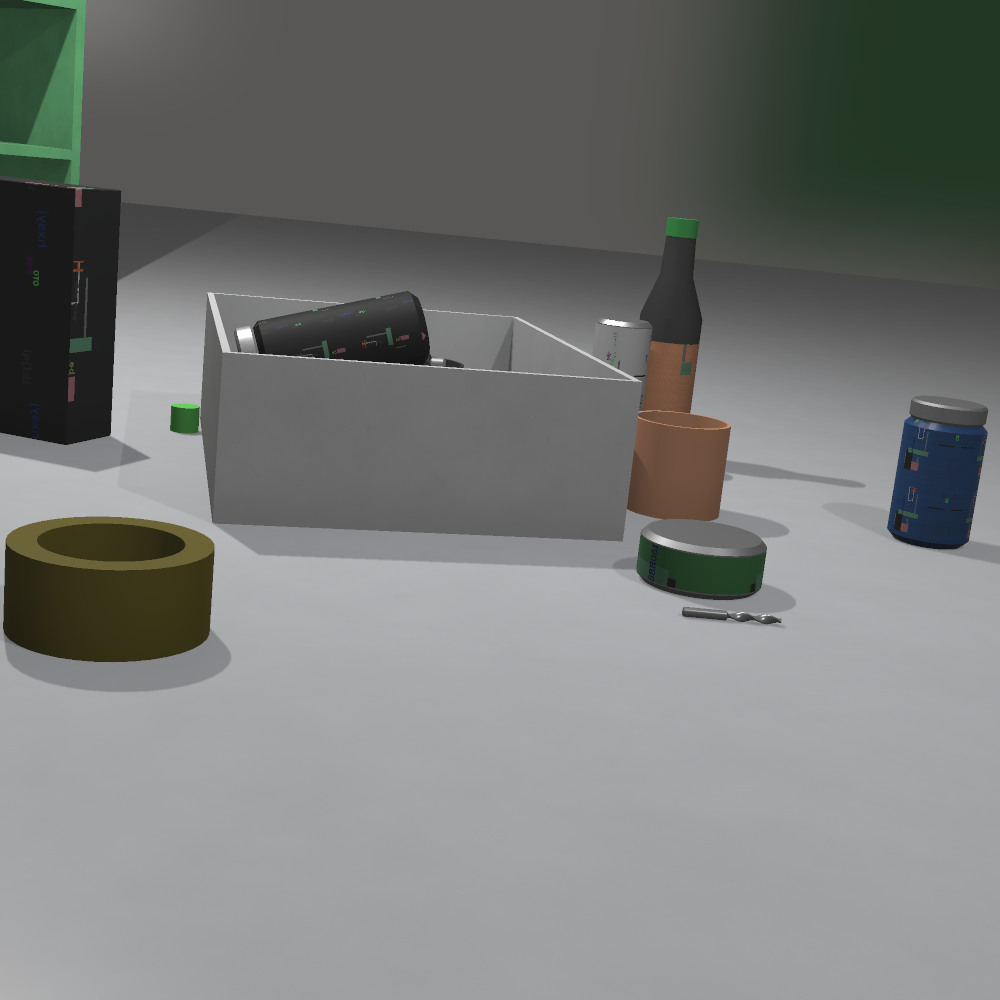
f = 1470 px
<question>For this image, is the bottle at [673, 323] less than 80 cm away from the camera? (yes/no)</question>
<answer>No.</answer>
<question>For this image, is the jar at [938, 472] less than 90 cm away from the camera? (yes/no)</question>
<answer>No.</answer>
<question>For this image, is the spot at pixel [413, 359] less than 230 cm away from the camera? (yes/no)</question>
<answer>Yes.</answer>
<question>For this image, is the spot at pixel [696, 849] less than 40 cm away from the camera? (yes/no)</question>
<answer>No.</answer>
